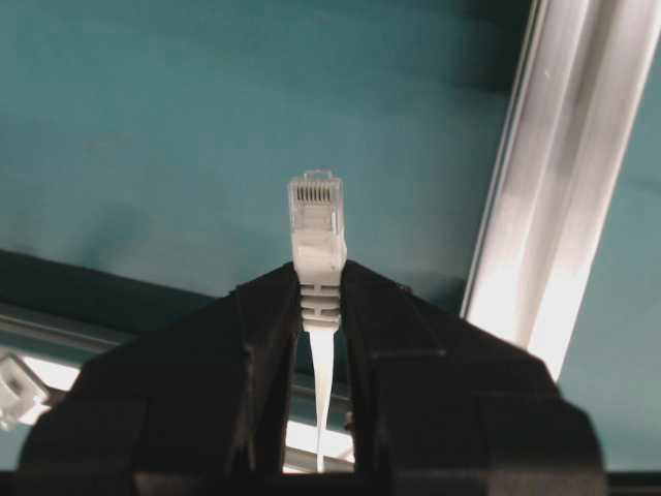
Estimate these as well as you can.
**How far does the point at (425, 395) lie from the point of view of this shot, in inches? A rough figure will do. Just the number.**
3

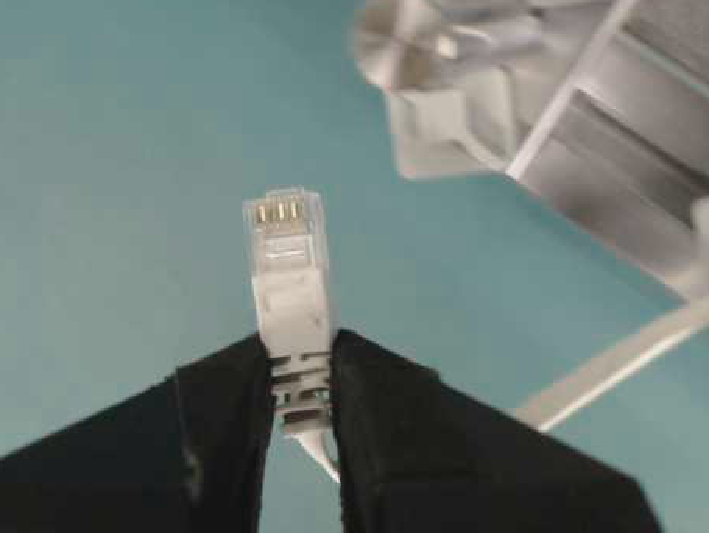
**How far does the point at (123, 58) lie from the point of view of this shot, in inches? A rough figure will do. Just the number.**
9

